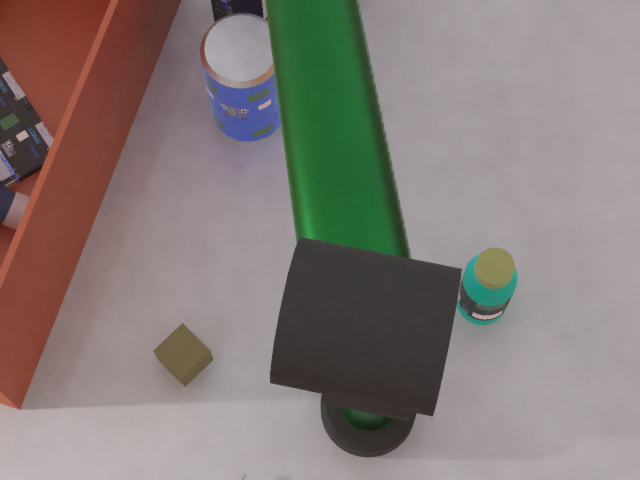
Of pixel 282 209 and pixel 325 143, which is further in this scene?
pixel 282 209

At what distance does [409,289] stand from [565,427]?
65.9cm

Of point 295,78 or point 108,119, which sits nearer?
point 295,78

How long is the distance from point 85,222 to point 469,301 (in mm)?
326

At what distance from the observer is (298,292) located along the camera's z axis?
20.58 inches

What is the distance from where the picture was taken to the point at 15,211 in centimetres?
116.8

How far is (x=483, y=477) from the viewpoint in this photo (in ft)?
3.727

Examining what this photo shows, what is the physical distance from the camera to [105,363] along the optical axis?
3.827 ft

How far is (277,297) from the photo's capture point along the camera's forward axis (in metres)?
1.183

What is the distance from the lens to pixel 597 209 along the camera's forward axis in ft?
3.955

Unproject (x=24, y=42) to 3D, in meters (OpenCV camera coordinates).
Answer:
(-0.263, -0.176, 1.254)

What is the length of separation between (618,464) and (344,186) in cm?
64.6

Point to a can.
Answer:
[241, 77]

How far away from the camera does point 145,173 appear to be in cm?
121.8

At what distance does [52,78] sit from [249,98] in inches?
8.33

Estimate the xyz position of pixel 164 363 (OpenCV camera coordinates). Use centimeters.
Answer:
(-12.6, 10.0, 114.2)

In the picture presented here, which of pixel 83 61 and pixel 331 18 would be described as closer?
pixel 331 18

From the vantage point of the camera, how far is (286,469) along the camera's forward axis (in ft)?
3.736
